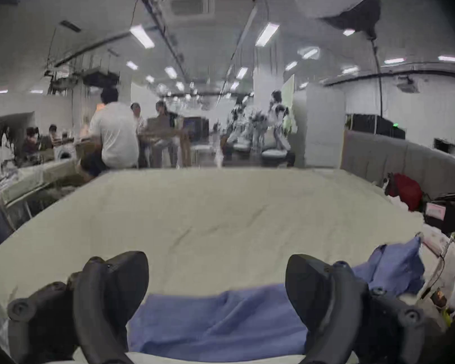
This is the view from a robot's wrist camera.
Question: the depth at the shirt near (217, 324)?
Answer: 19.1 centimeters

Question: Need depth of the spot at pixel (185, 177) from the camera.
Answer: 90.9 centimeters

Question: Give me the direct distance from the shirt near (217, 324) to the spot at pixel (185, 177).
Answer: 79.6 centimeters

Question: From this vantage point, how far off is the spot at pixel (129, 172)?
Answer: 102.2 centimeters

